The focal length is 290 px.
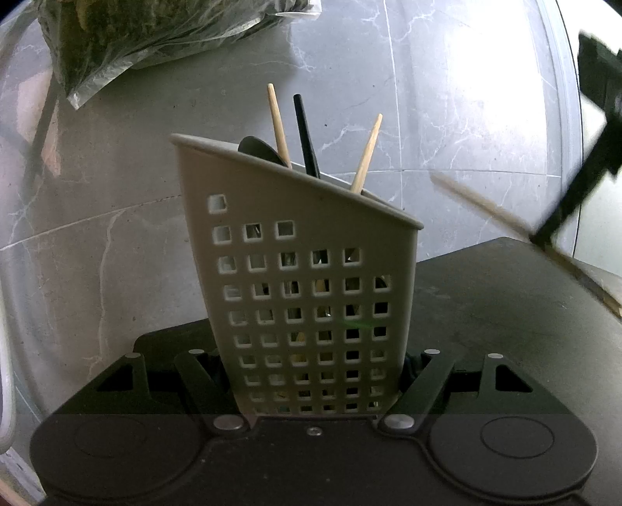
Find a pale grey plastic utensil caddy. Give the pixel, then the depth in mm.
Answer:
(299, 280), 85 mm

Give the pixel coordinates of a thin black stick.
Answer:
[306,136]

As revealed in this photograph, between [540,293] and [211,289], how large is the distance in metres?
0.392

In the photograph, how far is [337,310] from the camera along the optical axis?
8.9 cm

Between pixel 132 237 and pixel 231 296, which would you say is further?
pixel 132 237

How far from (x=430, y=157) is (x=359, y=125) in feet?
0.435

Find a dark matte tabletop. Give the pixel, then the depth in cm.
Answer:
(485, 311), 27.8 cm

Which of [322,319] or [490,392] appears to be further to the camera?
[322,319]

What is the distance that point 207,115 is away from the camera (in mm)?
254

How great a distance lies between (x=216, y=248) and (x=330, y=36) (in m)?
0.339

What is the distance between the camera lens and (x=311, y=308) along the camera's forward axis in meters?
0.088

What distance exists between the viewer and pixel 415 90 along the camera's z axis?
344 millimetres

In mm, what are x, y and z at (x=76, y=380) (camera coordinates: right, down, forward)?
(-309, 148, 260)

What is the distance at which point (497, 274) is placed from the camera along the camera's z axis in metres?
0.361

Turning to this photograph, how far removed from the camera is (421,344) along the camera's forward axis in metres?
0.243

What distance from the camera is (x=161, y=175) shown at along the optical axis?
25.3 centimetres

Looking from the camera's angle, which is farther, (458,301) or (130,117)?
(458,301)

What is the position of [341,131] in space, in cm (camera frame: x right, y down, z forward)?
(3.3, -16.0, 32.1)

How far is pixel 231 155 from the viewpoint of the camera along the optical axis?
0.071m

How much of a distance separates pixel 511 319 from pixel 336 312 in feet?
0.882

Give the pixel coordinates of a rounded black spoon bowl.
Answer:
(258, 150)
